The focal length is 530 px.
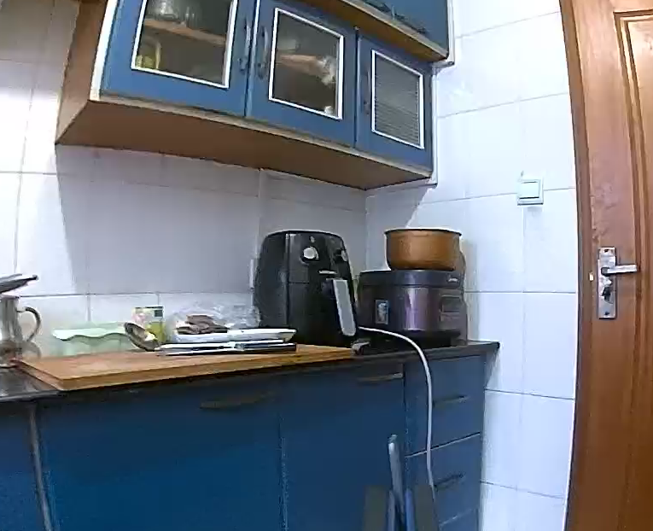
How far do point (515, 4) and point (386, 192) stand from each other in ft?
2.644

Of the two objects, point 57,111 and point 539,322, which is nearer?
point 57,111

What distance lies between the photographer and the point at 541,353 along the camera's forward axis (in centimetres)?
137.9

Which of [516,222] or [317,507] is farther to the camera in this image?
[516,222]

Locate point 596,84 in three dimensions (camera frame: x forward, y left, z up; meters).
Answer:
(1.219, -0.694, 0.521)

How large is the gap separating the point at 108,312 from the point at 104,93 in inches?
21.56

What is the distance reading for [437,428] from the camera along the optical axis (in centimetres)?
130.7

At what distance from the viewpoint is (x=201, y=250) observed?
144.0 cm

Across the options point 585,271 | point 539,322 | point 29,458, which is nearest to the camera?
point 29,458

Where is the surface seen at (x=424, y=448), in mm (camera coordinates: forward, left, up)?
(1256, -247, -463)

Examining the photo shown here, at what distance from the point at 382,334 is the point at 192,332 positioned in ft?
1.675

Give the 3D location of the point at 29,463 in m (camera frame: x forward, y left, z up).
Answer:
(0.641, 0.447, -0.263)

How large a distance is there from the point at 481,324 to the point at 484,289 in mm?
107

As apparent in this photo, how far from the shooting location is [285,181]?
5.444 ft

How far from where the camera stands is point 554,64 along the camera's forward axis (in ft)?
4.580

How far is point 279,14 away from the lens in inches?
49.79

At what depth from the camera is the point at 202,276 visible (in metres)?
1.434

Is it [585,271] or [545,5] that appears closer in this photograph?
[585,271]

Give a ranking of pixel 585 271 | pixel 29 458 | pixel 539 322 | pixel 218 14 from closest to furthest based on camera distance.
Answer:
pixel 29 458 → pixel 218 14 → pixel 585 271 → pixel 539 322

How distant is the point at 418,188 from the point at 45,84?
47.30 inches

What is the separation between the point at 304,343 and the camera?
125.1 cm

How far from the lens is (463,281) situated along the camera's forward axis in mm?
1587

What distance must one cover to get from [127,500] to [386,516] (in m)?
0.786
